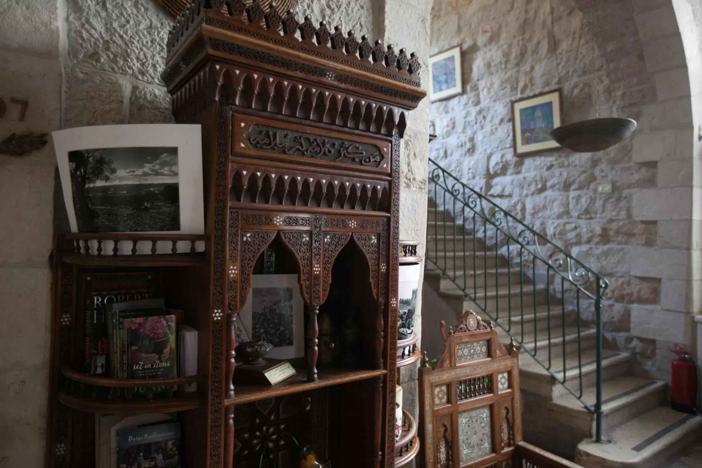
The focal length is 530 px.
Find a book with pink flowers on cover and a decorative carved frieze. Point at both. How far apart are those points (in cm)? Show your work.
Book with pink flowers on cover: at (151, 347), depth ≈ 158.1 cm
Decorative carved frieze: at (307, 189), depth ≈ 173.3 cm
Offset across the image ≈ 66.4 cm
Depth offset = 173.3 - 158.1 = 15.2 cm
Total distance = √(offset across the image² + depth offset²) = √(66.4² + 15.2²) = 68.1 cm
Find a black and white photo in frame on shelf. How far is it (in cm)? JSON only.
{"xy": [131, 179], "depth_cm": 157.2}
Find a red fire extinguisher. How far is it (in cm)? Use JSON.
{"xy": [684, 381], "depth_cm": 436.4}
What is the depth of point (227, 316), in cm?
158.6
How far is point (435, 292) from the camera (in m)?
4.878
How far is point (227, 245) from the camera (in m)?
1.576
